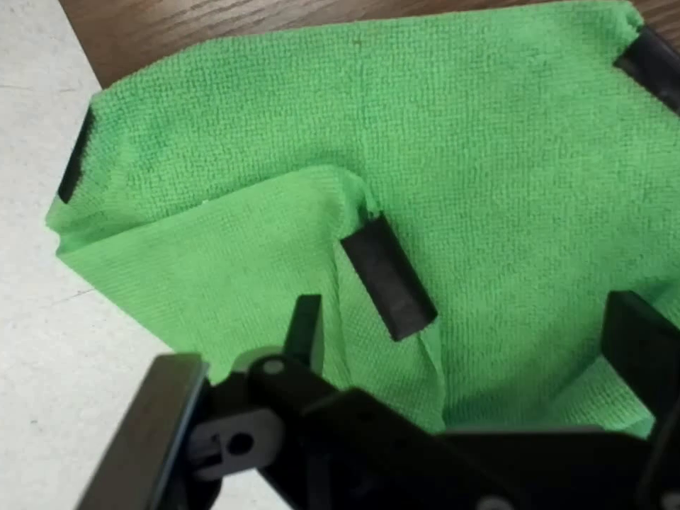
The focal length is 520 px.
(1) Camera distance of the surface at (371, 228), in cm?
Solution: I'd say 18.4 centimetres.
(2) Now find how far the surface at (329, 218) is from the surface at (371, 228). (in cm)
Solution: I'd say 1.8 centimetres.
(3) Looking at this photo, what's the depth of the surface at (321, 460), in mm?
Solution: Around 94 millimetres.
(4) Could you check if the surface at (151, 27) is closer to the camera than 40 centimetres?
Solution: Yes
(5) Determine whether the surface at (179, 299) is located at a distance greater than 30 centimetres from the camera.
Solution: No
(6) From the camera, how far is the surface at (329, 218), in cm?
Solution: The depth is 19.4 centimetres.
